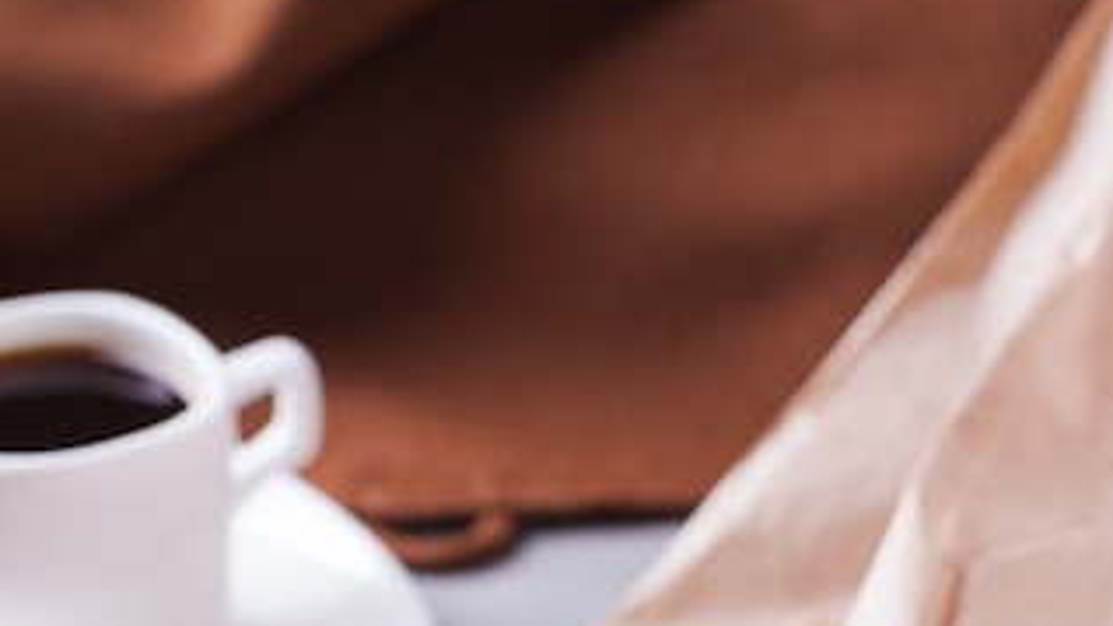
How wide is the cup handle from the gripper's point of view (cm)?
Answer:
around 1.6 centimetres
Report the point-to-point distance between the cup handle @ (288,403) and the white ceramic cup @ (78,512). I need it in cm.
Answer:
around 6.5 centimetres
